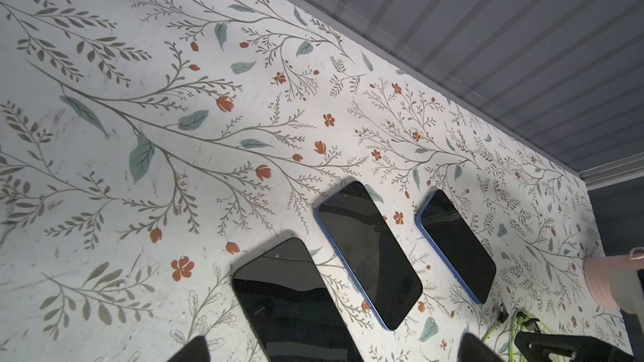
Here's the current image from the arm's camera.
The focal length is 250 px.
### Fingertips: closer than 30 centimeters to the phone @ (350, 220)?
Yes.

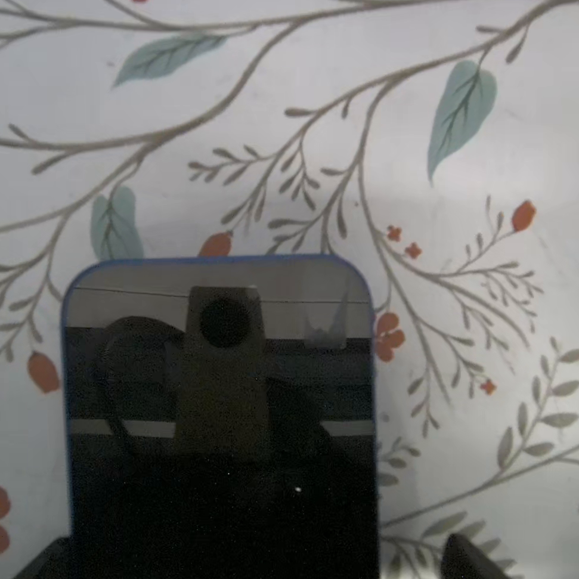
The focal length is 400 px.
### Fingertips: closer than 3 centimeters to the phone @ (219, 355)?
No.

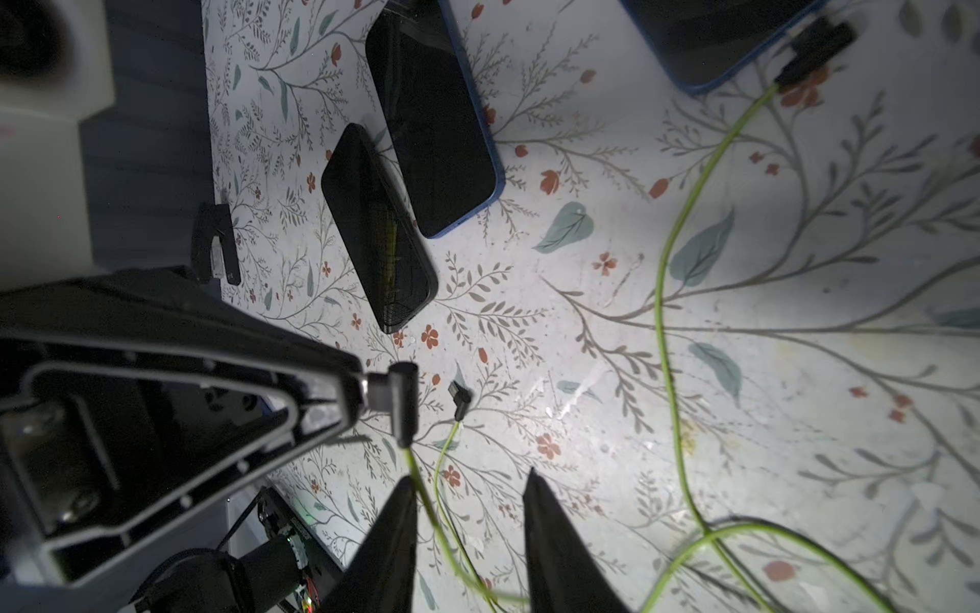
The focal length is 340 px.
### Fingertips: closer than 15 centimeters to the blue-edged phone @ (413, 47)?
No.

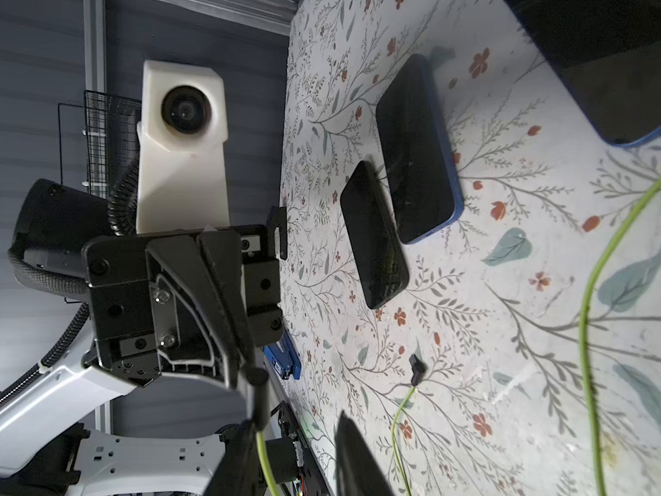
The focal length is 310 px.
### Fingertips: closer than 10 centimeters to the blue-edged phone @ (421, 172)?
No.

